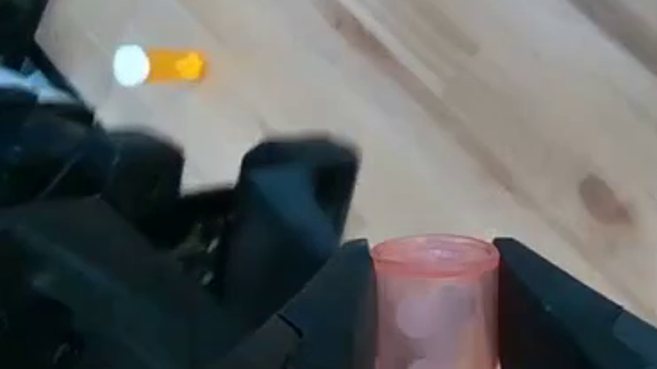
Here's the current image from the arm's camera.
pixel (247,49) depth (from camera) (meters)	0.414
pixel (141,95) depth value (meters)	0.483
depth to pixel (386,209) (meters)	0.374
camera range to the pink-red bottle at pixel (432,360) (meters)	0.095
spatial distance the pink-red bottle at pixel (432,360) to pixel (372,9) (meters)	0.293
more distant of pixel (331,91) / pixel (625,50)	pixel (331,91)
